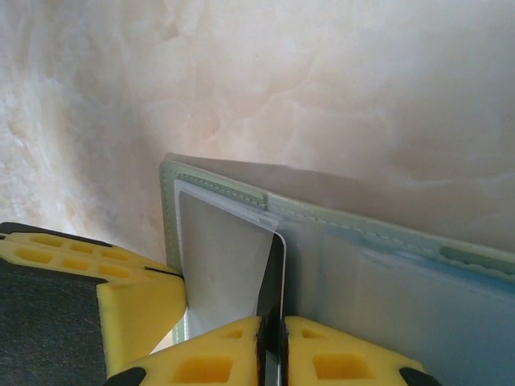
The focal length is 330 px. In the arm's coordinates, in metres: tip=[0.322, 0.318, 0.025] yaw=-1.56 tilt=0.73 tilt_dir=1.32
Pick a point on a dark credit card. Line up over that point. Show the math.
Dark credit card: pixel (278, 271)
Spot straight below the gripper: (273, 332)
Offset right in the image ≈ -0.003 m
Offset up in the image ≈ 0.017 m
Image right, in the arm's axes = (cos(yaw), sin(yaw)) = (cos(-1.56), sin(-1.56)) = (0.011, -1.000)
Image up, in the arm's axes = (-sin(yaw), cos(yaw)) = (1.000, 0.011)
Move = offset right × image right + offset up × image up = -0.003 × (0.011, -1.000) + 0.017 × (1.000, 0.011) = (0.017, 0.003) m
New position = tip + move = (0.322, 0.318) + (0.017, 0.003) = (0.339, 0.321) m
Distance to move = √(0.017² + 0.003²) = 0.017 m
Already lined up (within 0.02 m)? 0.017 < 0.02, so yes
